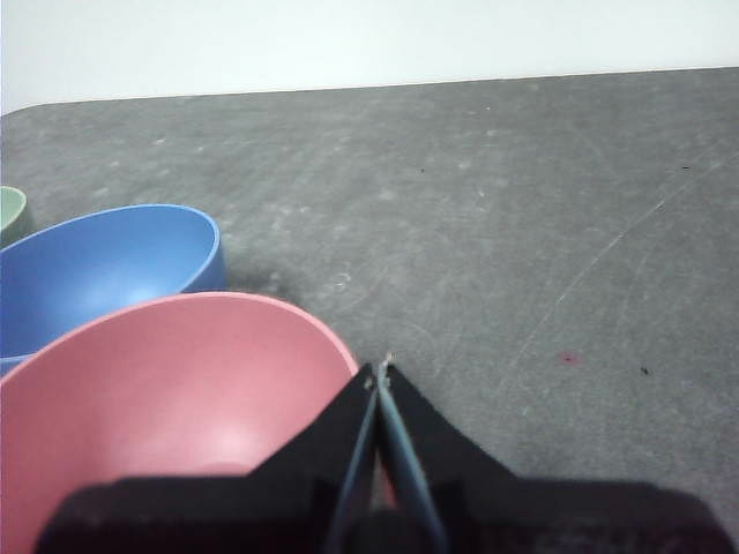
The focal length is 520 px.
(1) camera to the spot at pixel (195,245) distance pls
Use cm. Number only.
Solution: 33.4
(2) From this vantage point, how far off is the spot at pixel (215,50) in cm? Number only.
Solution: 82.1
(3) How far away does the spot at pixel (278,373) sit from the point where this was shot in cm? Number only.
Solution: 23.8
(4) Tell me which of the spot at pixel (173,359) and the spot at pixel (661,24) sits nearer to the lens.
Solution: spot at pixel (173,359)
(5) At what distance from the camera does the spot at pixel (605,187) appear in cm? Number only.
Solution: 43.6
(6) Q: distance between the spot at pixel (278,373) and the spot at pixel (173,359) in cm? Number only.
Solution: 4.9
